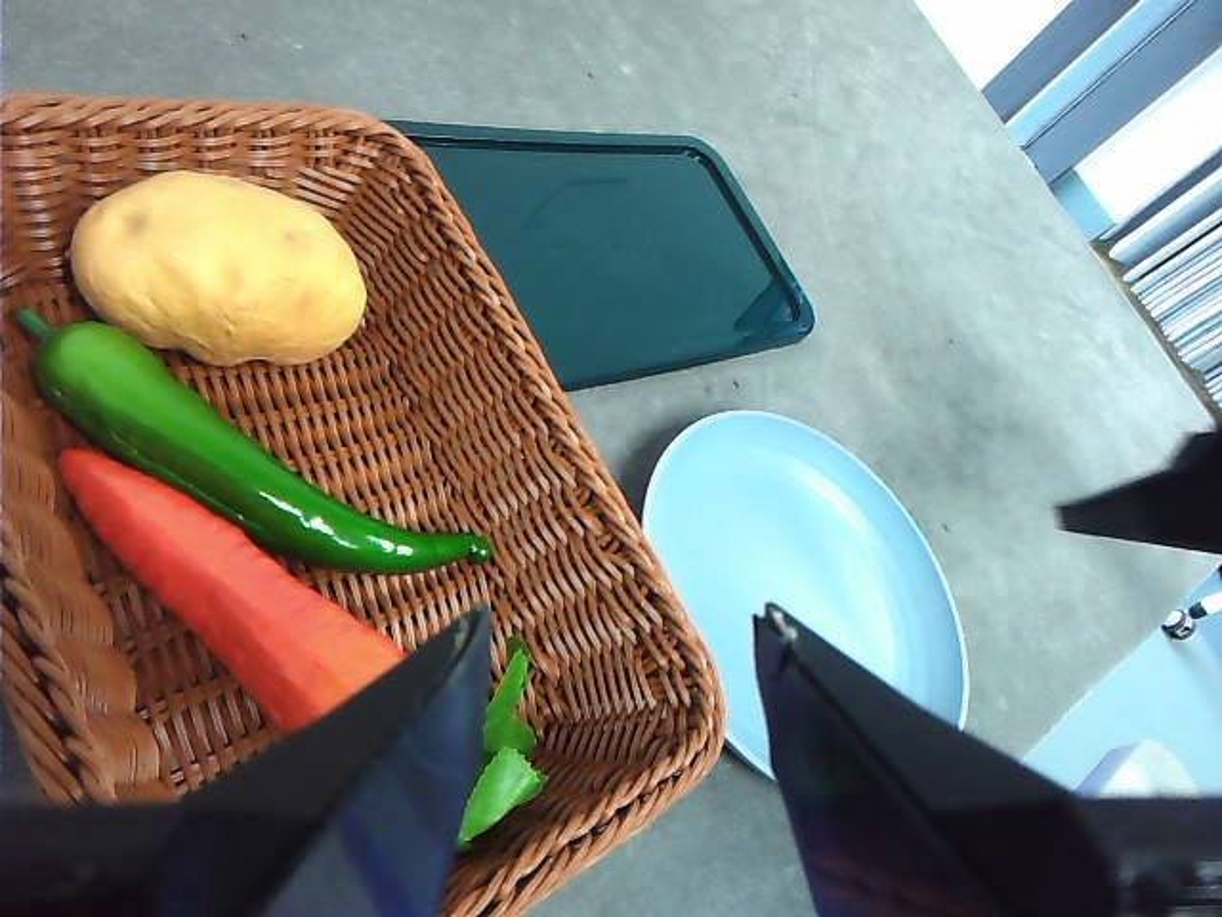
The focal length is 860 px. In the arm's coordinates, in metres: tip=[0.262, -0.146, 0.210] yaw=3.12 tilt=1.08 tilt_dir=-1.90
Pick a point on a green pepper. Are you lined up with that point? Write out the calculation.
Green pepper: at (220, 461)
Going straight down, the gripper lands at: (317, 878)
Error right in the image ≈ -0.064 m
Error up in the image ≈ 0.112 m
Image right, in the arm's axes = (cos(yaw), sin(yaw)) = (cos(3.12), sin(3.12)) = (-1.000, 0.022)
Image up, in the arm's axes = (-sin(yaw), cos(yaw)) = (-0.022, -1.000)
Move = error right × image right + error up × image up = -0.064 × (-1.000, 0.022) + 0.112 × (-0.022, -1.000) = (0.062, -0.113) m
Target = tip + move = (0.262, -0.146) + (0.062, -0.113) = (0.324, -0.259) m
Length of the move = √(0.062² + (-0.113)²) = 0.129 m
Lined up (within 0.02 m)? 0.129 ≥ 0.02, so no
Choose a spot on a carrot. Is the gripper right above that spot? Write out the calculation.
Carrot: at (220, 581)
Going straight down, the gripper lands at: (317, 878)
Error right in the image ≈ -0.054 m
Error up in the image ≈ 0.071 m
Image right, in the arm's axes = (cos(yaw), sin(yaw)) = (cos(3.12), sin(3.12)) = (-1.000, 0.022)
Image up, in the arm's axes = (-sin(yaw), cos(yaw)) = (-0.022, -1.000)
Move = error right × image right + error up × image up = -0.054 × (-1.000, 0.022) + 0.071 × (-0.022, -1.000) = (0.052, -0.072) m
Target = tip + move = (0.262, -0.146) + (0.052, -0.072) = (0.314, -0.218) m
Length of the move = √(0.052² + (-0.072)²) = 0.089 m
Lined up (within 0.02 m)? 0.089 ≥ 0.02, so no
